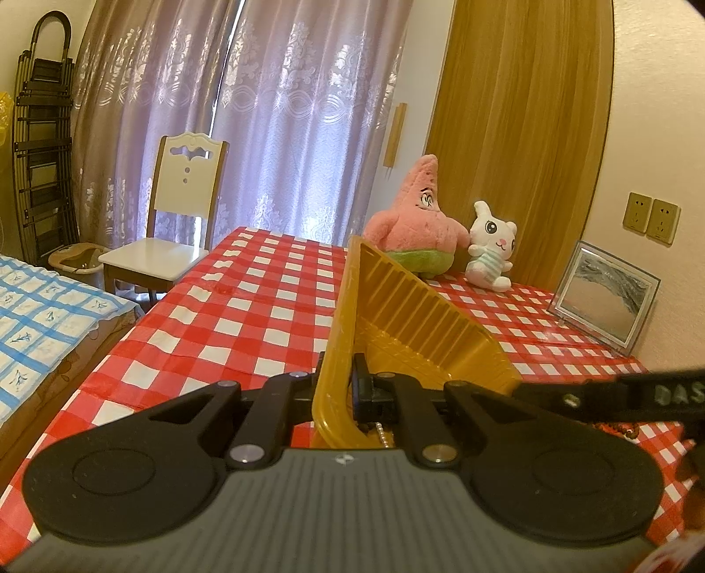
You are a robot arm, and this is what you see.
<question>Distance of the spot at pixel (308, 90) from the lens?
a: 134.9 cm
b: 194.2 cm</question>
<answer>a: 134.9 cm</answer>
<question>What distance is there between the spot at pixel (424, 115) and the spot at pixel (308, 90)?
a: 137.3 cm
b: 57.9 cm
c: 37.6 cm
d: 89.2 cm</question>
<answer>d: 89.2 cm</answer>
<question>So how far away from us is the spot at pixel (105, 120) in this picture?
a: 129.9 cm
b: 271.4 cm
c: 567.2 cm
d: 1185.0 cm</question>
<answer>a: 129.9 cm</answer>
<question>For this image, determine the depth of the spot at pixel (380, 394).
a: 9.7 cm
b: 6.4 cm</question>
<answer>a: 9.7 cm</answer>
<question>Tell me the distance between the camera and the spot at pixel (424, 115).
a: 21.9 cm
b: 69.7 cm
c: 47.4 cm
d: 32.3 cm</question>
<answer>b: 69.7 cm</answer>
